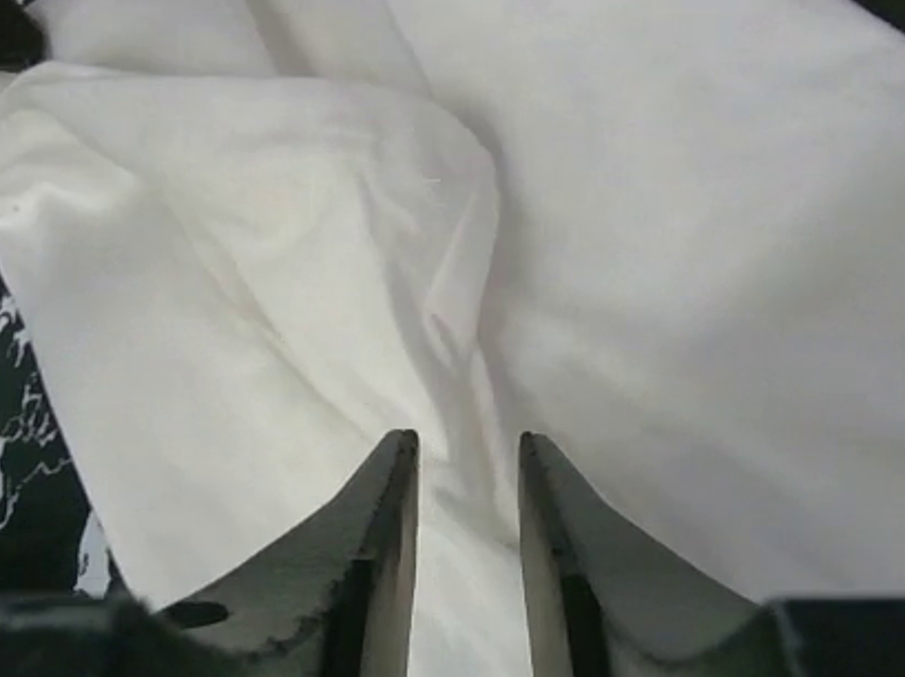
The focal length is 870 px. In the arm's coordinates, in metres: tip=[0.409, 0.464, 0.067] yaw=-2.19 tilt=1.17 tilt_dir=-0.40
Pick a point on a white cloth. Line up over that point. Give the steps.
White cloth: at (848, 332)
Where the gripper would land: (570, 476)
Offset right in the picture: about 0.059 m
Offset up in the picture: about 0.024 m
Picture right, in the arm's axes = (cos(yaw), sin(yaw)) = (cos(-2.19), sin(-2.19)) = (-0.580, -0.814)
Picture up, in the arm's axes = (-sin(yaw), cos(yaw)) = (0.814, -0.580)
Move = offset right * picture right + offset up * picture up = 0.059 * (-0.580, -0.814) + 0.024 * (0.814, -0.580) = (-0.015, -0.062) m
New position = tip + move = (0.409, 0.464) + (-0.015, -0.062) = (0.394, 0.402) m
Distance to move = sqrt((-0.015)^2 + (-0.062)^2) = 0.064 m
Already lined up (within 0.02 m)? 0.064 >= 0.02, so no
